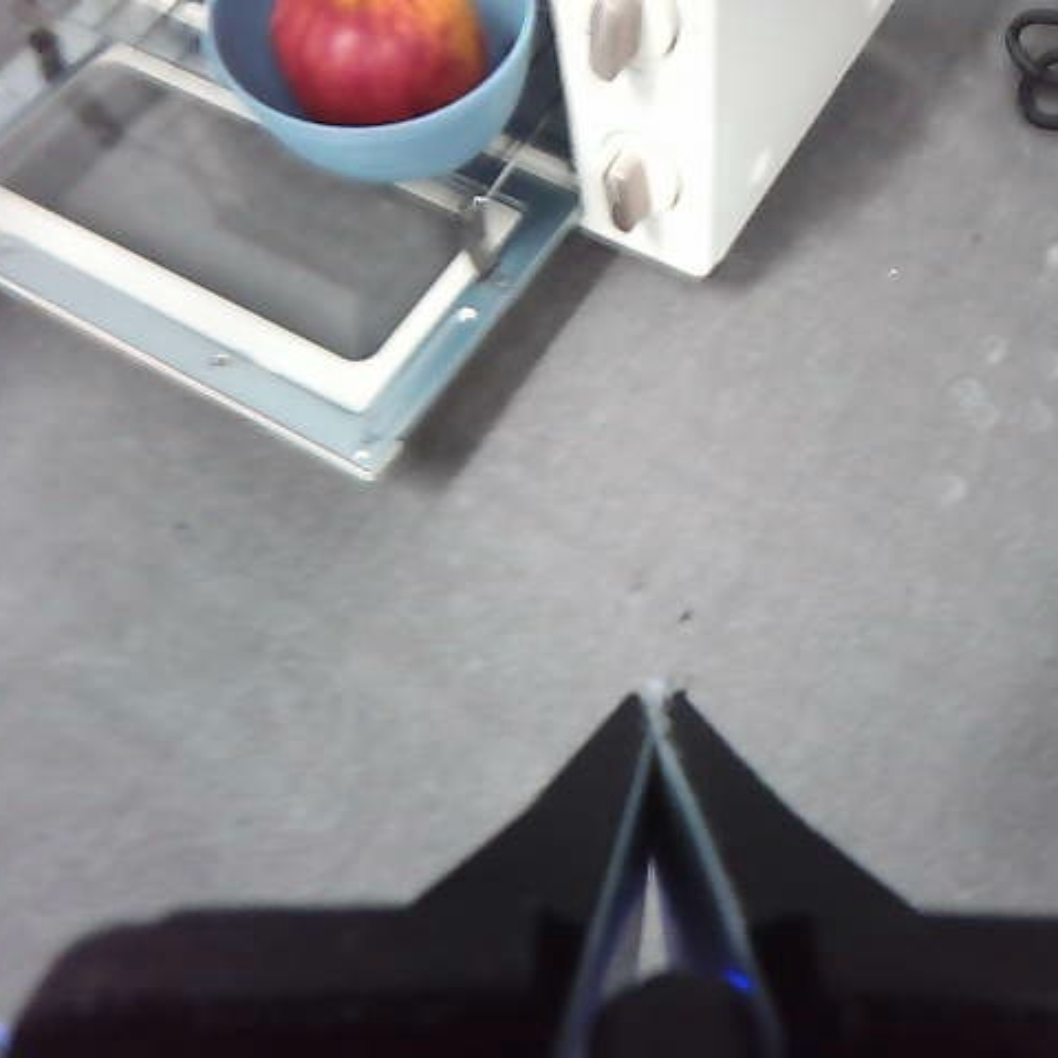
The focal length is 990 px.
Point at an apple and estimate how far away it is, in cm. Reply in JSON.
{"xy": [360, 60], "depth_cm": 34.3}
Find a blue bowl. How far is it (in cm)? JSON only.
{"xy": [417, 148], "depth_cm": 35.1}
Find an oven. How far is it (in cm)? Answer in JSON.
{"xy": [115, 188], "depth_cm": 50.5}
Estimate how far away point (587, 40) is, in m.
0.350
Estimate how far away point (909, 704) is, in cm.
39.1
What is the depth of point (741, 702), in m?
0.393
